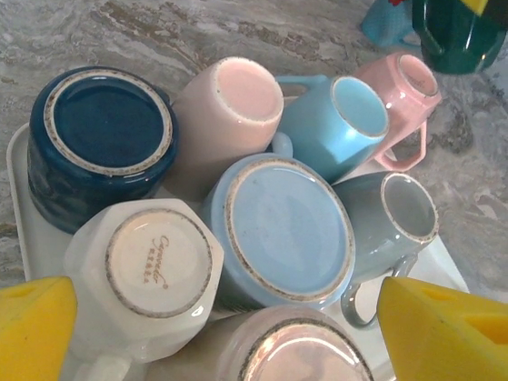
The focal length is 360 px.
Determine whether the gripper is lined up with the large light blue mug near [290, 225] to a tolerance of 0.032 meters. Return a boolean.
False
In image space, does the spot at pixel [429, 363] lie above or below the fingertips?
Below.
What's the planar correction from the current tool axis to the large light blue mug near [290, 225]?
Right: 4.0 centimeters, down: 5.7 centimeters.
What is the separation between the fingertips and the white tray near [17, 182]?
Approx. 20.9 centimeters.
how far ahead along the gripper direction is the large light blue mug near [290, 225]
Approx. 11.3 centimeters.
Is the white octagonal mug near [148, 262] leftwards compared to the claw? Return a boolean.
True
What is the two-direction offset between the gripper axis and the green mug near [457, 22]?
Right: 23.0 centimeters, up: 4.7 centimeters.
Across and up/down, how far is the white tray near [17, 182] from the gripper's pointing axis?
Left: 14.4 centimeters, down: 4.6 centimeters.
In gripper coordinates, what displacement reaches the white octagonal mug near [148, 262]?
Left: 3.3 centimeters, down: 3.0 centimeters, forward: 4.8 centimeters.
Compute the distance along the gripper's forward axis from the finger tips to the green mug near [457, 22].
Approx. 31.0 centimeters.
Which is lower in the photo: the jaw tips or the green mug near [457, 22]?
The jaw tips.
